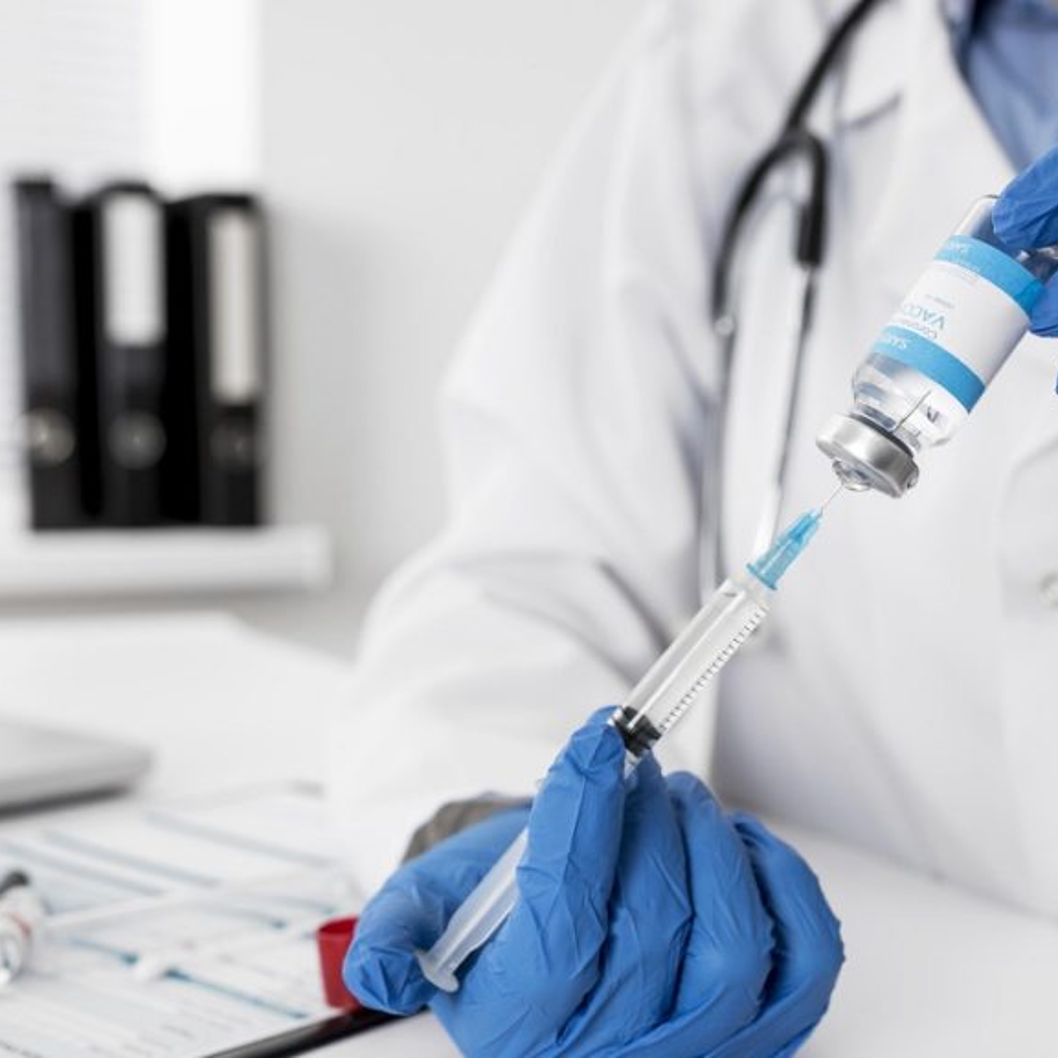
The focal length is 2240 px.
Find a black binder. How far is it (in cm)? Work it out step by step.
Pixel: (46, 355)
Edge pixels: (39, 177), (57, 528)
Apparent size = sqrt((57 - 39)^2 + (528 - 177)^2) = 351 px
Physical size: about 33.0 cm
Depth = focal length * physical size / apparent size = 2240 * 33.0 / 351 = 210.6 cm
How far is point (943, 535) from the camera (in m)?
1.070
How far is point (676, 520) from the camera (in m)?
1.174
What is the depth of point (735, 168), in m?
1.219
